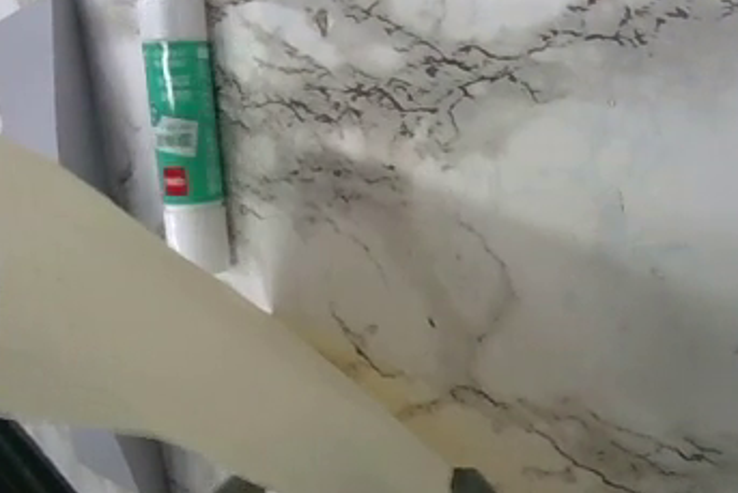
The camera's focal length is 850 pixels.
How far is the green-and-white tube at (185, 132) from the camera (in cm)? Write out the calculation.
True size ≈ 2.0 cm
Opposite edges: (153, 136), (217, 129)
Apparent size = √((217 − 153)² + (136 − 129)²) = 64 px
Distance = focal length × true size / apparent size = 850 × 2.0 / 64 = 26.6 cm
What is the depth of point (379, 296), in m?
0.227
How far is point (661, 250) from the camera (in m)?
0.159
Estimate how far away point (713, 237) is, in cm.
15.1
